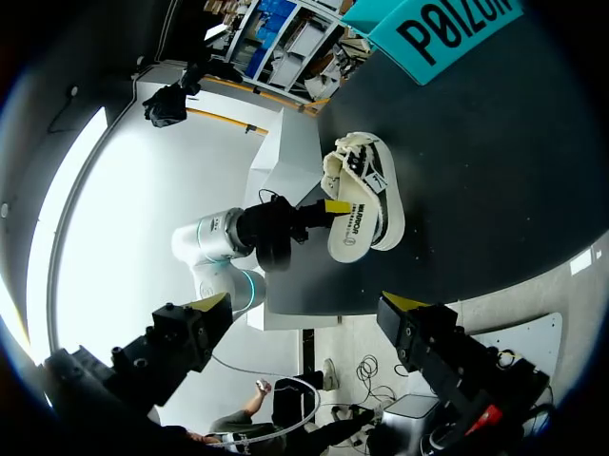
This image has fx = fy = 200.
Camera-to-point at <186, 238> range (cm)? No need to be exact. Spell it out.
thirty-seven centimetres
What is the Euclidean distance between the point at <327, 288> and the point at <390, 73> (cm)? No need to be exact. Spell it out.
fifty-five centimetres
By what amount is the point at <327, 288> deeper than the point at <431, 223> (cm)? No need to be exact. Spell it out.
nineteen centimetres
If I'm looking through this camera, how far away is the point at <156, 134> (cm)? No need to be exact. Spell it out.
one hundred forty-one centimetres
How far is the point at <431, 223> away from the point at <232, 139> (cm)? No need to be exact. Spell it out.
two hundred centimetres
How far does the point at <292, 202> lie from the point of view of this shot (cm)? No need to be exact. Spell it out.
sixty-six centimetres
